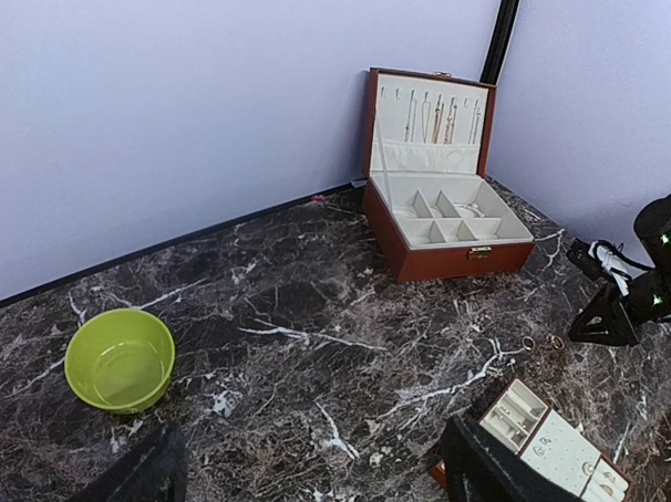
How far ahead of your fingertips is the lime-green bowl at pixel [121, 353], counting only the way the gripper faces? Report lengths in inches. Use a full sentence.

Only counting the approach direction, the lime-green bowl at pixel [121, 353] is forward of the fingertip plane by 8.5 inches.

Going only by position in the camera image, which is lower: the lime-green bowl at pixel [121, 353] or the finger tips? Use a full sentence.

In the camera image, the finger tips appear lower than the lime-green bowl at pixel [121, 353].

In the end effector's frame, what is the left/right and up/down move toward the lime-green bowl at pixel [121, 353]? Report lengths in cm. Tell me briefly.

It's 20.2 centimeters left and 16.7 centimeters down.

